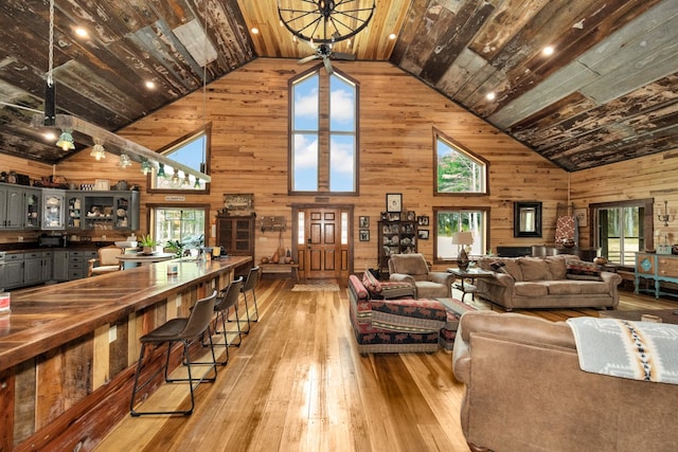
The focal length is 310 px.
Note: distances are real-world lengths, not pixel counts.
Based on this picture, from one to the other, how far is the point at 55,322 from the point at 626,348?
2796mm

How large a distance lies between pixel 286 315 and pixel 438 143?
20.3ft

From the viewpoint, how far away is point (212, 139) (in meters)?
7.99

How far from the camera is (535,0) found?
4.80 m

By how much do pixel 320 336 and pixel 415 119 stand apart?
6.50 metres

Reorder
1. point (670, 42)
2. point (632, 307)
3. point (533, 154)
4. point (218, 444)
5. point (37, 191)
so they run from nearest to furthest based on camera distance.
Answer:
point (218, 444)
point (670, 42)
point (632, 307)
point (37, 191)
point (533, 154)

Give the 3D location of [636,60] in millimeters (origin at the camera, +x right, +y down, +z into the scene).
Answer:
(4508, -2507, 4758)

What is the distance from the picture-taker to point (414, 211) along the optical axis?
27.1ft

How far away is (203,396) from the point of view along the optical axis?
2512mm

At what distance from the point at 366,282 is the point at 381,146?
17.7 feet

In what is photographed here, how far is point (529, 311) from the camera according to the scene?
5.12m

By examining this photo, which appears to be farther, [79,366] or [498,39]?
[498,39]

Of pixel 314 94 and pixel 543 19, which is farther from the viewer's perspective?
pixel 314 94

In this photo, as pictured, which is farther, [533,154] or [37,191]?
[533,154]

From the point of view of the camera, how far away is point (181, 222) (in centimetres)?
819

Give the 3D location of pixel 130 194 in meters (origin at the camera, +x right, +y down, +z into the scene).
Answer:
(-5.03, -0.77, 7.58)

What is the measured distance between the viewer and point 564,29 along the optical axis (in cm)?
494

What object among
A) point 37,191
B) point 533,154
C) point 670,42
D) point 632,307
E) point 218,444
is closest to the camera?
point 218,444

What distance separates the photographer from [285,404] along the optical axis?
2389mm

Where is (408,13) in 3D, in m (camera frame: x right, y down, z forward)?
(1.38, -4.24, 6.24)

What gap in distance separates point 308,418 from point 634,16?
20.6ft

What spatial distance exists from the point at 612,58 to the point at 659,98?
1109 mm

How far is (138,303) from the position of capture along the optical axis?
2.06 meters
